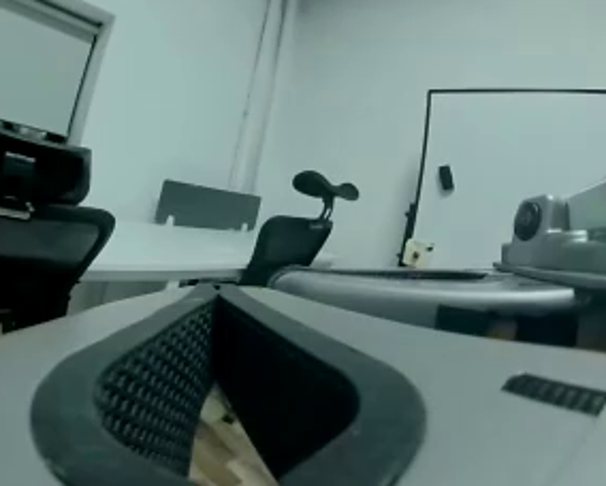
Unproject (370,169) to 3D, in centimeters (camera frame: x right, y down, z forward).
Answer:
(40.5, -41.4, 192.4)

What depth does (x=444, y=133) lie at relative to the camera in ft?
4.762

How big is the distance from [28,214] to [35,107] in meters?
1.054

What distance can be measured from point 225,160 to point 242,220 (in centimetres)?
39.3

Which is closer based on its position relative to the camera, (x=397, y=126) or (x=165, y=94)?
(x=165, y=94)

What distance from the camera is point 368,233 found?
1.942 m

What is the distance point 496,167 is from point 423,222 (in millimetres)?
394

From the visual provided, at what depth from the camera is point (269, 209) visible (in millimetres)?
2202

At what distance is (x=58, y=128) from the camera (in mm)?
1200

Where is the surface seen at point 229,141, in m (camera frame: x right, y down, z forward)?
(-0.448, -0.621, 1.922)

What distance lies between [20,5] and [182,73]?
0.931 m

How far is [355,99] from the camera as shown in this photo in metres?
1.935

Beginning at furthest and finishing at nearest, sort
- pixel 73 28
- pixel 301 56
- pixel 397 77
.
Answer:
pixel 301 56 > pixel 397 77 > pixel 73 28

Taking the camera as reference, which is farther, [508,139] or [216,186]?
[216,186]

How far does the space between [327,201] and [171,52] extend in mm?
1128

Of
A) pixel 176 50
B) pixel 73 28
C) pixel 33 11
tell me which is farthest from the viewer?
pixel 176 50

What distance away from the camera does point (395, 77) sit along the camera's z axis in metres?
1.818

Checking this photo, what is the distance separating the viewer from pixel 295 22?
2072 millimetres

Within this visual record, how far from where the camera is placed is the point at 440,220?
1.487m

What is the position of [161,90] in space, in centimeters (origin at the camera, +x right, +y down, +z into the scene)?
(-71.6, -76.4, 141.5)

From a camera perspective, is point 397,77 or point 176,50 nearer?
point 176,50

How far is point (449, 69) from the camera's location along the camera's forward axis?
5.507 ft

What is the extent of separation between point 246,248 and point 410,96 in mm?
1270
